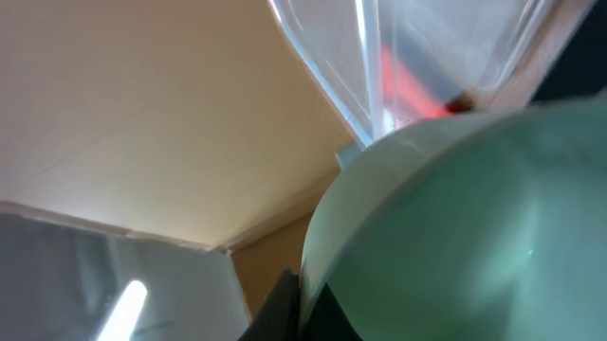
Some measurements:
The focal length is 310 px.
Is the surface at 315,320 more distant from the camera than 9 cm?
No
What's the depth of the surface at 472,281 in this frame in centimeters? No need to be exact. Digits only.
13
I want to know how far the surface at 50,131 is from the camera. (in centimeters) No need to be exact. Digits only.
56
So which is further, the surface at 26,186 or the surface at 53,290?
surface at 53,290
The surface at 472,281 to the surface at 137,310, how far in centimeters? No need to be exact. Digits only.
206
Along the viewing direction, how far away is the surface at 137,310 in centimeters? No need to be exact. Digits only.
175
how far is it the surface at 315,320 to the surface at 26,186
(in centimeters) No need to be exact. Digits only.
83
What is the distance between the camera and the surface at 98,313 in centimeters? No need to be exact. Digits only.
181
